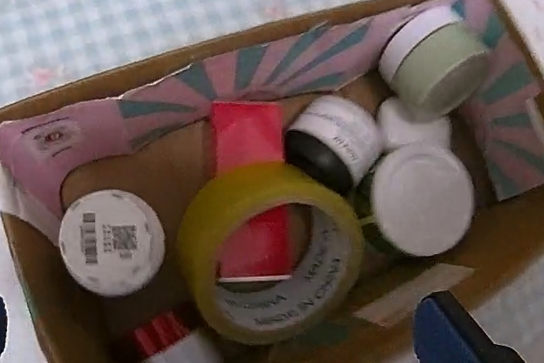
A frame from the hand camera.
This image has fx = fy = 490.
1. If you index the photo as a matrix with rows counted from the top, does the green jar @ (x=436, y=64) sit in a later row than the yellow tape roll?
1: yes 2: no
2
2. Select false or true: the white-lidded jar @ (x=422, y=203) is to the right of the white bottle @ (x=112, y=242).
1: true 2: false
1
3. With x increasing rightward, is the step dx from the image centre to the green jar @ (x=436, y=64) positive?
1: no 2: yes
2
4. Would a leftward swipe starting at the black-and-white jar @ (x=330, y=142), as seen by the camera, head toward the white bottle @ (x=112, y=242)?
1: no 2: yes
2
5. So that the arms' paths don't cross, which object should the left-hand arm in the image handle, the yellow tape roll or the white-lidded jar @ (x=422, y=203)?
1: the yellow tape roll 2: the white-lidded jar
1
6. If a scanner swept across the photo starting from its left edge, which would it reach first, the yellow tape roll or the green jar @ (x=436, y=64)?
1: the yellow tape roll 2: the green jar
1
